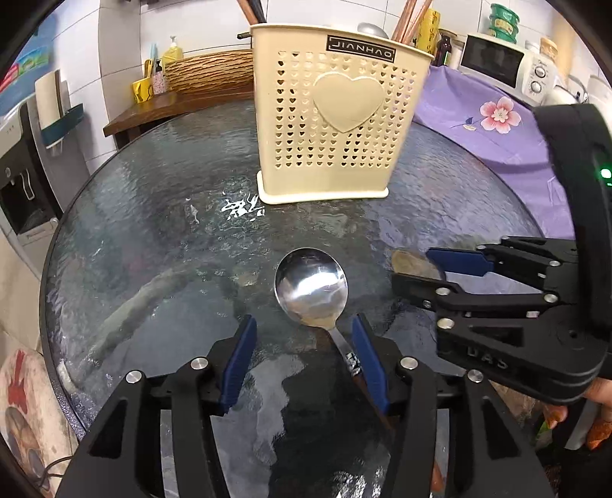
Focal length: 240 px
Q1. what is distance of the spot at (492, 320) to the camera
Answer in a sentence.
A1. The picture puts the spot at (492, 320) at a depth of 3 inches.

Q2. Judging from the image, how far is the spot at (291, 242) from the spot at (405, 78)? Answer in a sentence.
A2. Going straight from the spot at (291, 242) to the spot at (405, 78) covers 6 inches.

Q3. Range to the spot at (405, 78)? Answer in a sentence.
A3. The camera is separated from the spot at (405, 78) by 5 inches.

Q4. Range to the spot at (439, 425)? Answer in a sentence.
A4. The estimated depth of the spot at (439, 425) from the camera is 4 inches.

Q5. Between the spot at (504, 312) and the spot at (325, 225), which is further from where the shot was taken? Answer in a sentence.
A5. Measured from the camera, the farther of the spot at (325, 225) and the spot at (504, 312) is the spot at (325, 225).

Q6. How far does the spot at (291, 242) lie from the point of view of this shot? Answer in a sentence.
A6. The scene depth at the spot at (291, 242) is 7 inches.

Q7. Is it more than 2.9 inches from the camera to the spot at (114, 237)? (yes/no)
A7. yes

